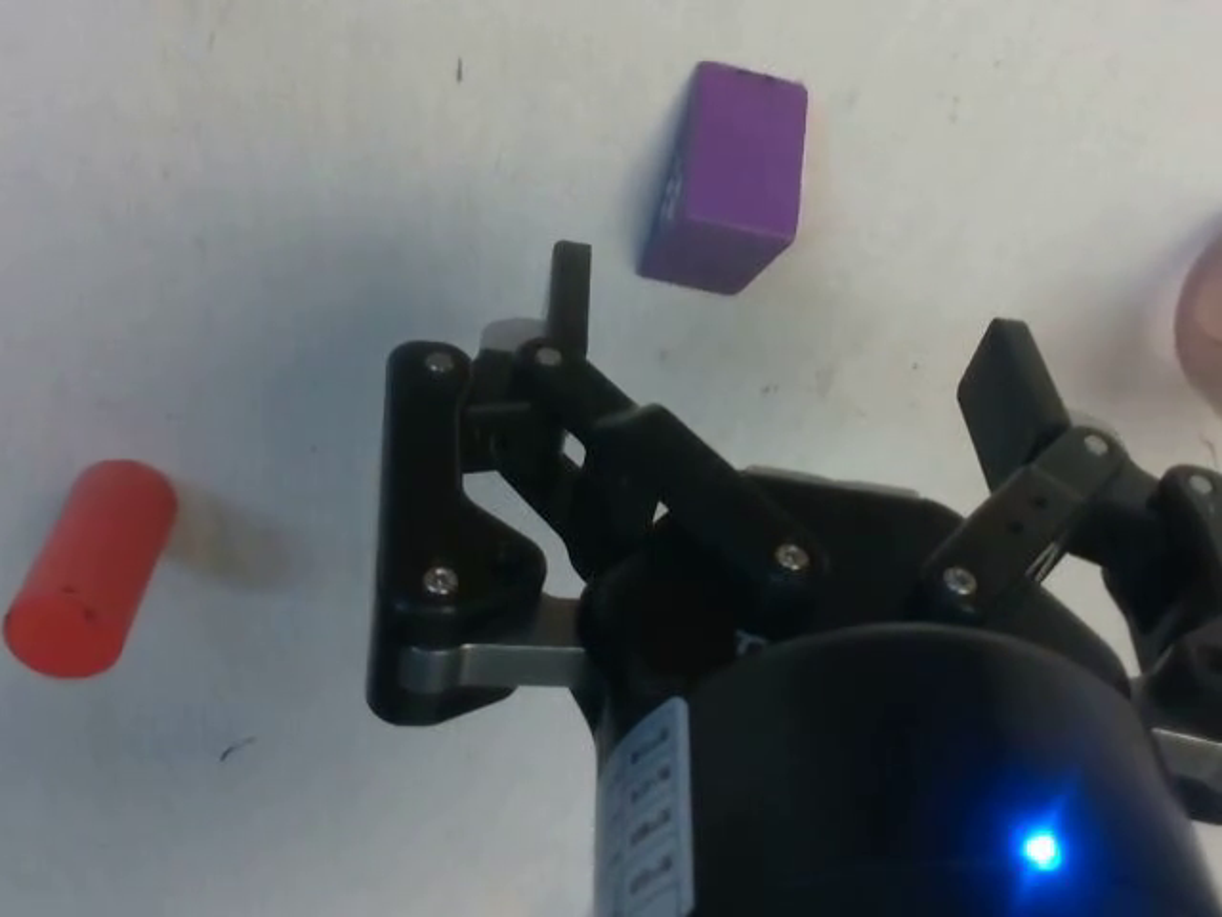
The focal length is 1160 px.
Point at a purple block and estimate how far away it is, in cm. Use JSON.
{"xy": [728, 211], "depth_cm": 27.7}
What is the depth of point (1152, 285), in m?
0.330
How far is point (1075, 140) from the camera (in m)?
0.305
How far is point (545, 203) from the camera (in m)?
0.301
